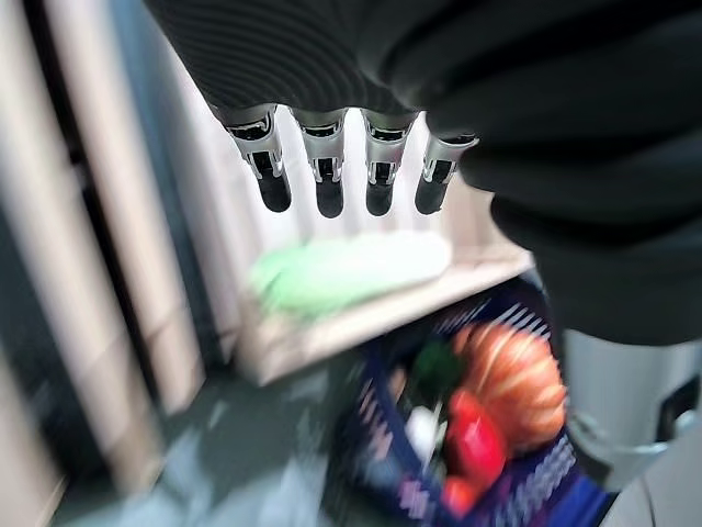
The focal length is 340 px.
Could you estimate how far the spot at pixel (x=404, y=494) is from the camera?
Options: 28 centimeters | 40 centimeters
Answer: 40 centimeters
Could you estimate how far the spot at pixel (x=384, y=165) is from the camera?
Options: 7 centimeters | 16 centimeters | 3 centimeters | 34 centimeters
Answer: 16 centimeters
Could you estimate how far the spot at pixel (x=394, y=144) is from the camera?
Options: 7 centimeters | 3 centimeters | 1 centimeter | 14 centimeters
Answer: 14 centimeters
